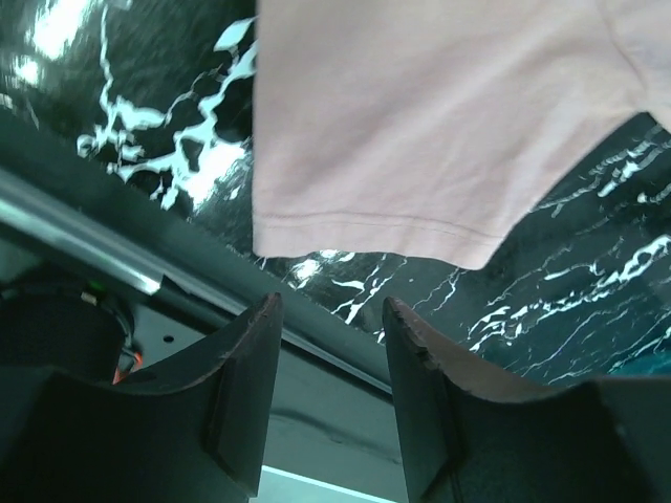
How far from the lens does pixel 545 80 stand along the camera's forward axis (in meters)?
0.20

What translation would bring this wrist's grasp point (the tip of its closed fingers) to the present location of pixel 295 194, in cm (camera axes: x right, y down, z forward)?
(-1.9, -5.0, 5.9)

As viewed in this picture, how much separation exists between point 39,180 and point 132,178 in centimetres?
4.6

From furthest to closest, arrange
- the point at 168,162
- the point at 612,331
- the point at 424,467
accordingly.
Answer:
the point at 612,331 → the point at 168,162 → the point at 424,467

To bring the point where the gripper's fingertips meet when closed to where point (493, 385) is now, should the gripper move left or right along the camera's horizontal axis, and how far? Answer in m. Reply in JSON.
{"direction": "right", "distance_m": 0.030}

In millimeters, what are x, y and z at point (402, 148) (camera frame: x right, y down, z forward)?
(33, -55, 210)

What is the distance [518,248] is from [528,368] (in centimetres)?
14.8

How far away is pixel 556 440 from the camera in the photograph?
0.139 feet

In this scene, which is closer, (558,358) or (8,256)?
(8,256)

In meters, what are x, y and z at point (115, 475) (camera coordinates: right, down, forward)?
(-0.026, 0.026, 0.048)

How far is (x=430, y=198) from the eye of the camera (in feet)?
0.76

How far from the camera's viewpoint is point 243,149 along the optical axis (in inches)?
7.62

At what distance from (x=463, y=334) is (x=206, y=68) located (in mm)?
251

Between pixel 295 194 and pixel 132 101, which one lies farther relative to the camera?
pixel 295 194

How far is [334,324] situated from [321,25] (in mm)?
179

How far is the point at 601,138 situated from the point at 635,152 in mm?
34

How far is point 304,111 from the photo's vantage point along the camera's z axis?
18.8 centimetres

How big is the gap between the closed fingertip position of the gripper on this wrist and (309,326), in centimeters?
12.9

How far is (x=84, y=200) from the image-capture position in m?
0.21

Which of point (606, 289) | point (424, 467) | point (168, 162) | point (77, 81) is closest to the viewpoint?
point (424, 467)

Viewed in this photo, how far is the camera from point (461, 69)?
0.19 meters

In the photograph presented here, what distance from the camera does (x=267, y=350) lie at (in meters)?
0.13

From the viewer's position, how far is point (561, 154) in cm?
22.5

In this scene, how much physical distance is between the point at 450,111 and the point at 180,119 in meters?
0.13

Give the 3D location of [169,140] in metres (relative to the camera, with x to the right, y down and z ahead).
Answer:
(-0.076, -0.052, 0.184)

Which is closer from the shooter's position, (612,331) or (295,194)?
(295,194)

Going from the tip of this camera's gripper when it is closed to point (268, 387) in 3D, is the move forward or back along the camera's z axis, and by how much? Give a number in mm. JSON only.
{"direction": "back", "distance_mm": 19}
